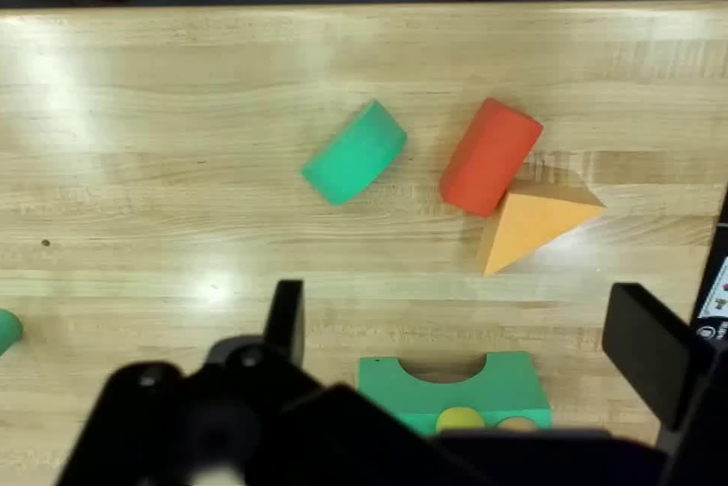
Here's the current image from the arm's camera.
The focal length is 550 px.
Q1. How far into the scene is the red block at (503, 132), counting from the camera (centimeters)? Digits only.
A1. 37.4

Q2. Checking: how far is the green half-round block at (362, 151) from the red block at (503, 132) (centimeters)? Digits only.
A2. 9.6

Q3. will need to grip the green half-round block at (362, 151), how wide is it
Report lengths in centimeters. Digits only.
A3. 4.0

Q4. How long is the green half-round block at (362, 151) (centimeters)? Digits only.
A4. 7.7

